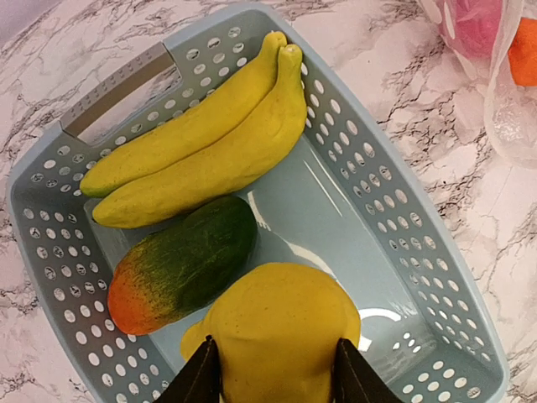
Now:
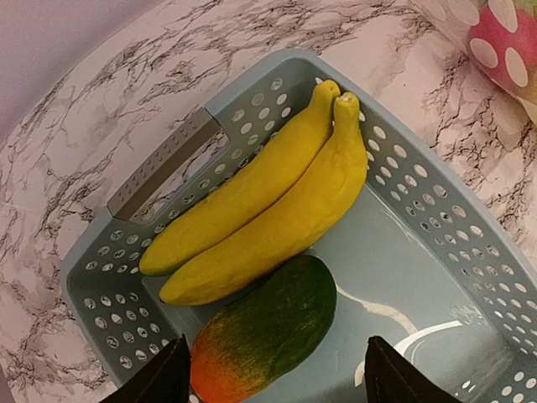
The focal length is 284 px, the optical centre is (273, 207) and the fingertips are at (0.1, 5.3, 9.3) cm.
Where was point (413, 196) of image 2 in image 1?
[346, 157]
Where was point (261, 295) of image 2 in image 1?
[183, 224]
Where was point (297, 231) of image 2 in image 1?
[228, 170]
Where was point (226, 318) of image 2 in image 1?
[148, 243]
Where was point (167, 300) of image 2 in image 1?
[98, 219]
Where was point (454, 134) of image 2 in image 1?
[408, 115]
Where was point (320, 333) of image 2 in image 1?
[231, 271]
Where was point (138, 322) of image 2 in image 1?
[70, 241]
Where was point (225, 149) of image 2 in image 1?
[177, 85]
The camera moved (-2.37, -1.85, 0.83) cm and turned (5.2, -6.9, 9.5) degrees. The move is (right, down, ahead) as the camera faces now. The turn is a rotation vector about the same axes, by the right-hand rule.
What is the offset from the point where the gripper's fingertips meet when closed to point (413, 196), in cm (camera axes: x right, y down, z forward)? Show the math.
Same point in image 1: (346, 157)
Lens distortion: too large to triangulate
Depth ≈ 15.7 cm
Right of the camera ≈ 8.4 cm
Down from the camera ≈ -0.6 cm
Offset = (right, down, depth) - fingertips = (8.4, -0.6, 15.7) - (0.1, 5.3, 9.3) = (8.3, -5.9, 6.4) cm
Between the fingers? no
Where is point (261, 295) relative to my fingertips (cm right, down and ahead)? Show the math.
Same point in image 1: (183, 224)
Lens distortion: too large to triangulate
Depth ≈ 16.0 cm
Right of the camera = (x - centre x) · depth / focal length = (261 - 273) · 16.0 / 284 = -0.7 cm
Down from the camera = (y - centre y) · depth / focal length = (295 - 207) · 16.0 / 284 = 5.0 cm
Offset = (right, down, depth) - fingertips = (-0.7, 5.0, 16.0) - (0.1, 5.3, 9.3) = (-0.8, -0.3, 6.7) cm
Between the fingers? no
